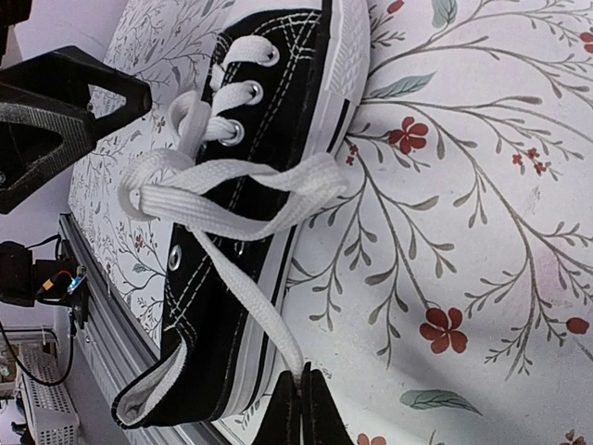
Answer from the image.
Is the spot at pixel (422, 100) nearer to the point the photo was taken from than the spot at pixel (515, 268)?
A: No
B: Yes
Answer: A
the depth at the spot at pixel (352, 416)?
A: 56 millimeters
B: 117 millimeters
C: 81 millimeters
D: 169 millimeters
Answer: B
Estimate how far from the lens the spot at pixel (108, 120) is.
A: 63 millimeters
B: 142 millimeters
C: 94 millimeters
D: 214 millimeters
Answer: B
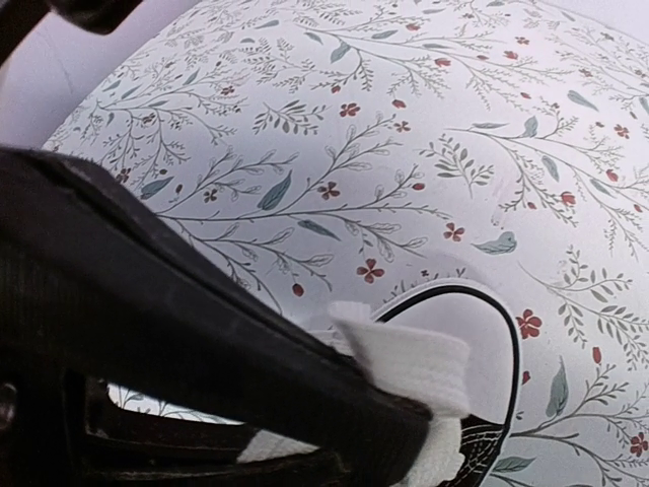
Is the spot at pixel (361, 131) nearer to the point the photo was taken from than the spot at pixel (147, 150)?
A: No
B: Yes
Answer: B
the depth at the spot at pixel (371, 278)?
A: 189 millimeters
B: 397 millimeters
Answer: A
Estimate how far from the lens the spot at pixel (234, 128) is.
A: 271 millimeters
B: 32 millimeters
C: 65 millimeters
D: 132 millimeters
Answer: A
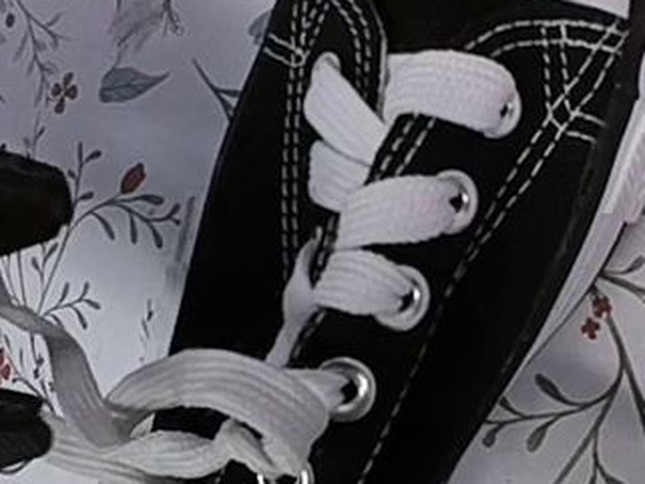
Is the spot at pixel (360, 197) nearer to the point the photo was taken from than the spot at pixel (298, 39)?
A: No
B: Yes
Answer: B
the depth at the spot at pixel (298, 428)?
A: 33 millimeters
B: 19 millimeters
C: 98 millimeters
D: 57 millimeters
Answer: C
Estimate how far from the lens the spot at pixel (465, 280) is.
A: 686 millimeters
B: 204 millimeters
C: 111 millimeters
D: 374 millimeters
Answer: C
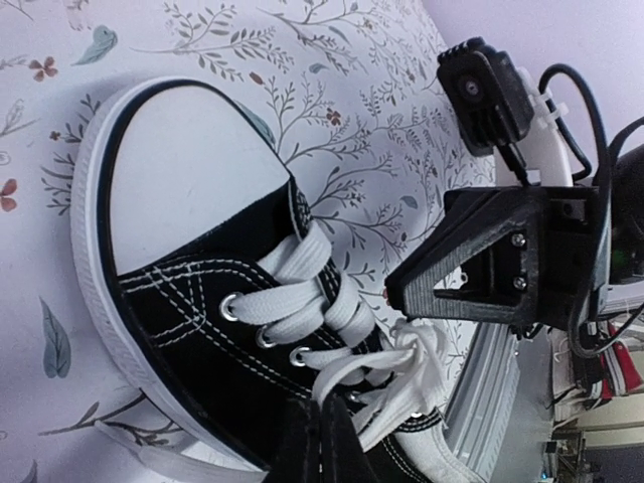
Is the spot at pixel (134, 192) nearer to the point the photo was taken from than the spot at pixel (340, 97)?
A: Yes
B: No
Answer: A
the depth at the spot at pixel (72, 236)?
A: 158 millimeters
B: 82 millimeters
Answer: B
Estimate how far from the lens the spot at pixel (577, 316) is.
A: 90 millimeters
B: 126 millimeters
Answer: B
